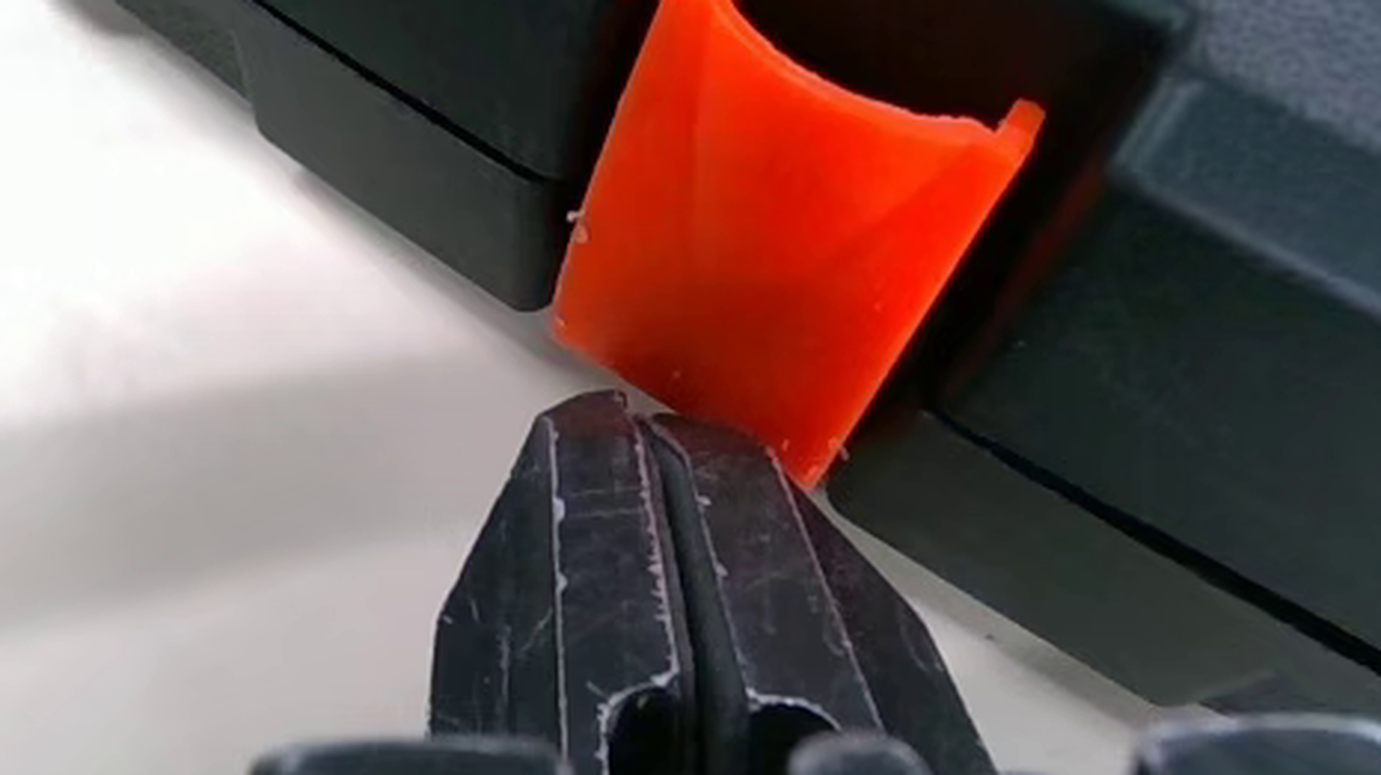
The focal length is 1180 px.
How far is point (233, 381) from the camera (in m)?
0.116
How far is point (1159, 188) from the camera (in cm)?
6.7
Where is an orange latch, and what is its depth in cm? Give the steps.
Location: (791, 250)
Endpoints: (606, 133), (936, 303)
Size in the image = sqrt((936 - 606)^2 + (303 - 133)^2) = 371 px
Real size: about 2.7 cm
Depth = focal length * real size / size in the image = 1180 * 2.7 / 371 = 8.6 cm
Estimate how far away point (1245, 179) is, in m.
0.067
